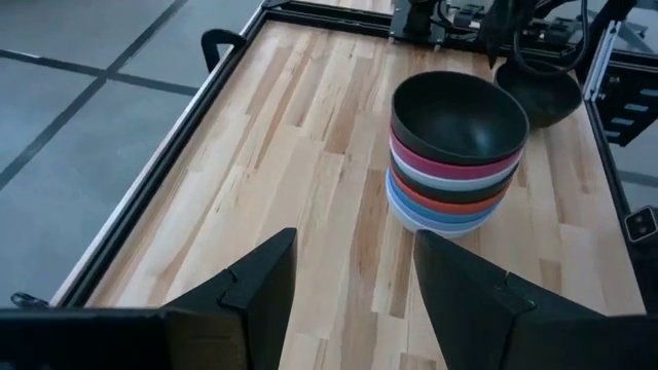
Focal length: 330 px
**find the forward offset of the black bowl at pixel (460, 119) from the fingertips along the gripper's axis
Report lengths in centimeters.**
33.4 cm

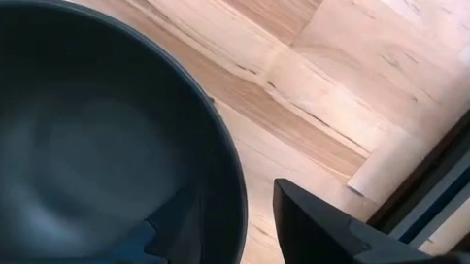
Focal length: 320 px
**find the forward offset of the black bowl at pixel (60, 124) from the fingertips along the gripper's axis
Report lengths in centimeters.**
6.9 cm

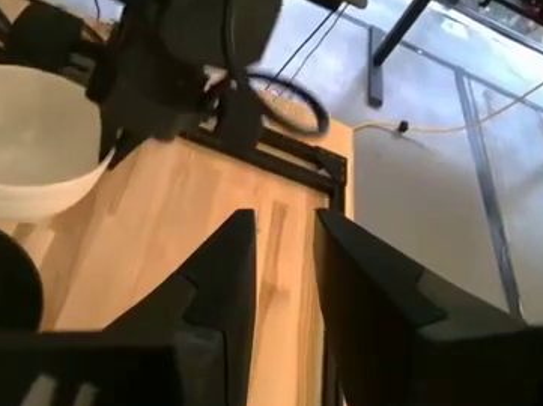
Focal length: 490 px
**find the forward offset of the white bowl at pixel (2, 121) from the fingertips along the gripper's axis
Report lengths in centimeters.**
29.3 cm

